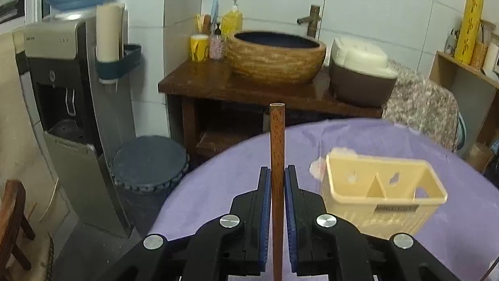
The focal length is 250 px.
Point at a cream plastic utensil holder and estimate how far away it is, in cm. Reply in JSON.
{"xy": [361, 199], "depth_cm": 21.5}
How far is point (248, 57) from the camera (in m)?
0.793
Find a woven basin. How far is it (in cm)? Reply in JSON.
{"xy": [269, 57], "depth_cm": 77.0}
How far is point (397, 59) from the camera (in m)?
1.190
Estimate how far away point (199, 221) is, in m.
0.331
